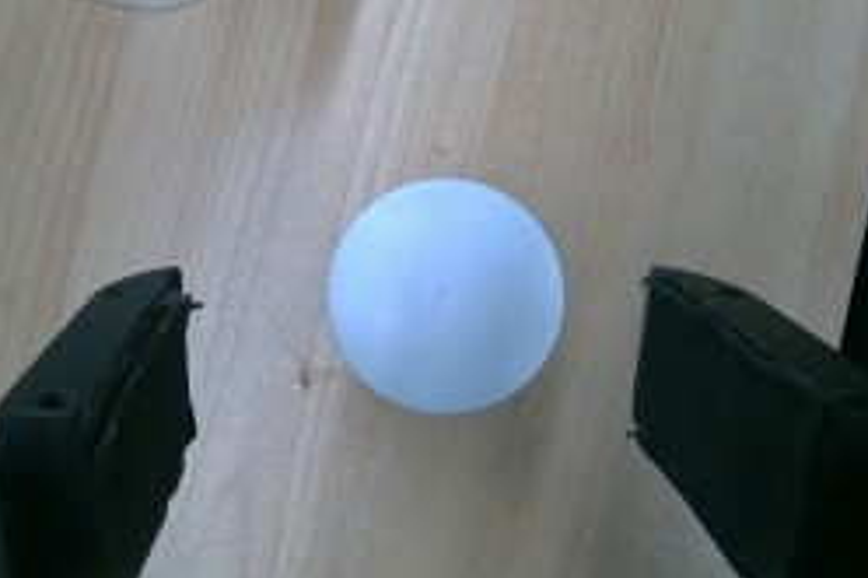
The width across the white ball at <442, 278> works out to 3.8 cm.
